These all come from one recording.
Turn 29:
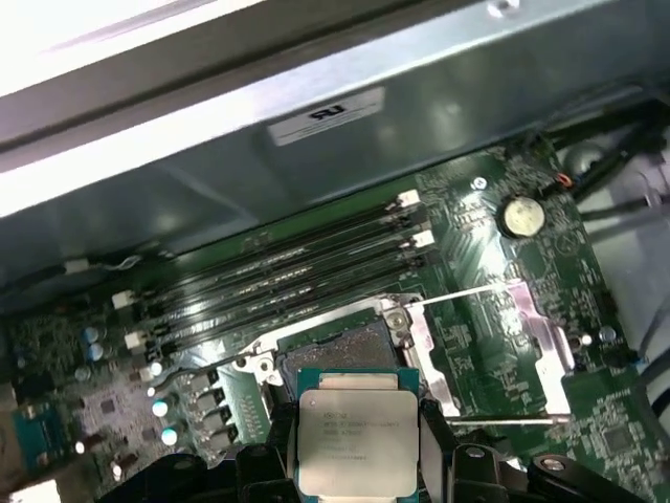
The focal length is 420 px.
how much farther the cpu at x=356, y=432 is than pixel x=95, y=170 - 0.08 meters
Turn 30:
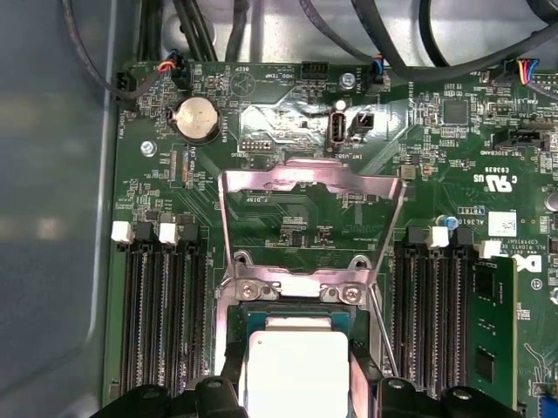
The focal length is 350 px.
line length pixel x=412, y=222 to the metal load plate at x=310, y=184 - 0.05 meters
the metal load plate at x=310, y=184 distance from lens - 0.16 meters
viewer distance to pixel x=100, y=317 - 0.16 meters
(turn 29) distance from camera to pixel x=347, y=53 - 0.07 meters
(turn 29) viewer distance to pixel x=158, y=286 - 0.21 meters
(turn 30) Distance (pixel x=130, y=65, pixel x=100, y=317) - 0.12 meters
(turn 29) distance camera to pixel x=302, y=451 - 0.15 meters
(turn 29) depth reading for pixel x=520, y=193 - 0.21 meters
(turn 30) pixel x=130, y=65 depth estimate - 0.17 meters
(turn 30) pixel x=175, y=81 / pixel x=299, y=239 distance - 0.09 meters
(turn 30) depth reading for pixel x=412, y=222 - 0.16 meters
